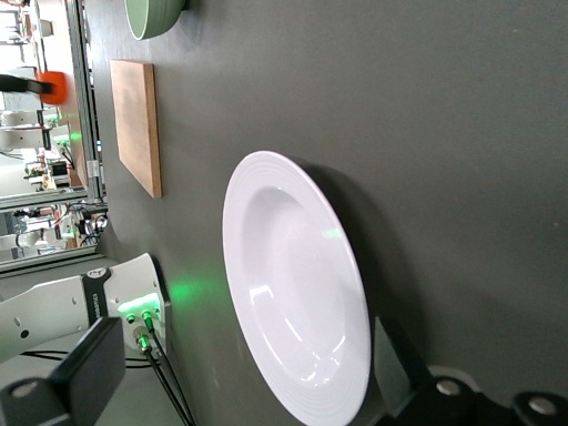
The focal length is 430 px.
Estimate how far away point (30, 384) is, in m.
0.111
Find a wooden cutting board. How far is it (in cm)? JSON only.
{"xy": [131, 78], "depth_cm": 80.1}
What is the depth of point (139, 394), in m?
0.865
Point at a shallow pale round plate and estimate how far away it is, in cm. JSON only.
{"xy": [292, 267], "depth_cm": 37.4}
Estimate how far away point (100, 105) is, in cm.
128.3
